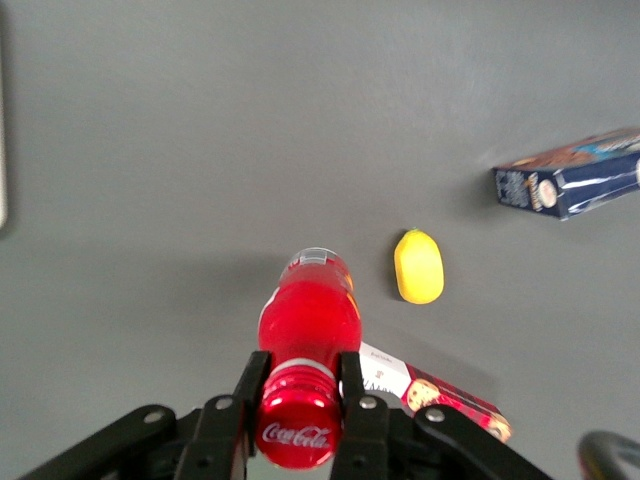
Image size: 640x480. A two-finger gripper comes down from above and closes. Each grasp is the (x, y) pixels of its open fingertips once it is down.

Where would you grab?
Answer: [[385, 266], [444, 259]]

